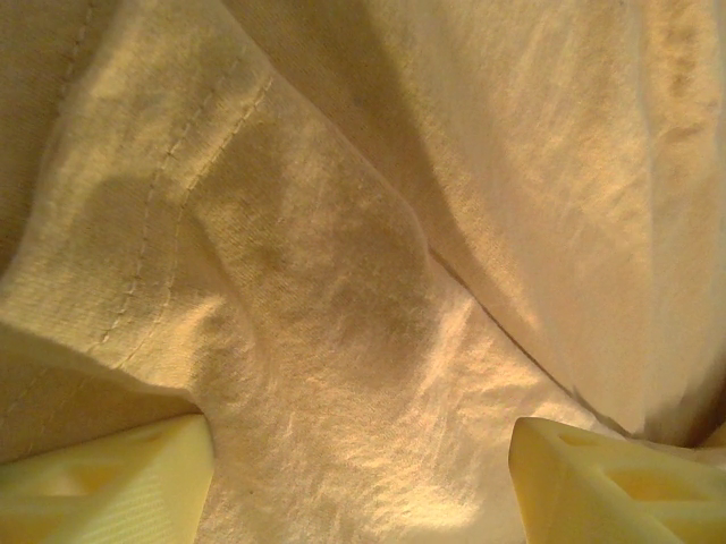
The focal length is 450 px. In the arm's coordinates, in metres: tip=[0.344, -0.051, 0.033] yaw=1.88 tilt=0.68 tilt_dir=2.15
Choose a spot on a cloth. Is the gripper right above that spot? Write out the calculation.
Cloth: pixel (366, 232)
Spot straight below the gripper: (319, 406)
Offset right in the image ≈ 0.011 m
Offset up in the image ≈ 0.041 m
Image right, in the arm's axes = (cos(yaw), sin(yaw)) = (cos(1.88), sin(1.88)) = (-0.304, 0.953)
Image up, in the arm's axes = (-sin(yaw), cos(yaw)) = (-0.953, -0.304)
Move = offset right × image right + offset up × image up = 0.011 × (-0.304, 0.953) + 0.041 × (-0.953, -0.304) = (-0.042, -0.002) m
Target = tip + move = (0.344, -0.051) + (-0.042, -0.002) = (0.302, -0.053) m
Length of the move = √((-0.042)² + (-0.002)²) = 0.042 m
Lined up (within 0.02 m)? 0.042 ≥ 0.02, so no
